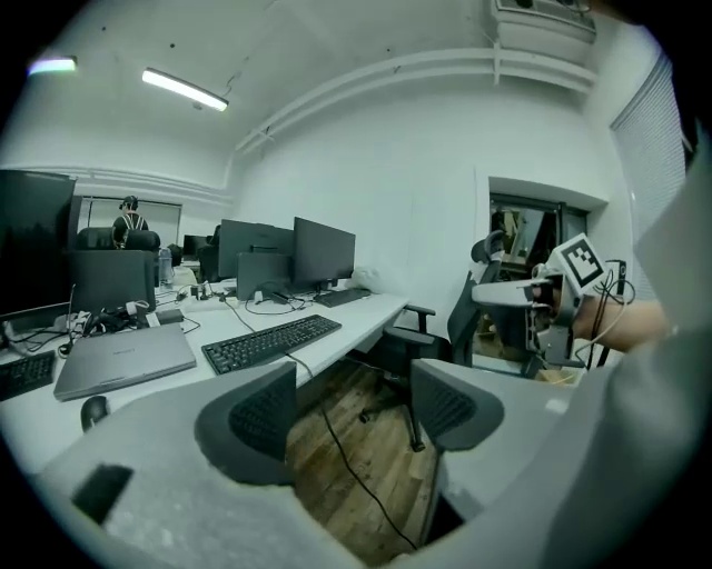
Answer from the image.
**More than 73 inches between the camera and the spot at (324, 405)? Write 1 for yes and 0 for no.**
0

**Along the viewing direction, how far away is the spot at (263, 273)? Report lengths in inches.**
31.9 inches

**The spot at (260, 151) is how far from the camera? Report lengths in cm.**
249.4 centimetres

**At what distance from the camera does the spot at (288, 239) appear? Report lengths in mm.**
1116 millimetres

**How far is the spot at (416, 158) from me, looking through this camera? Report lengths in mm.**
1272 millimetres

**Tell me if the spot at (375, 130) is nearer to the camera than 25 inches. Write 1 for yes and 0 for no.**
0

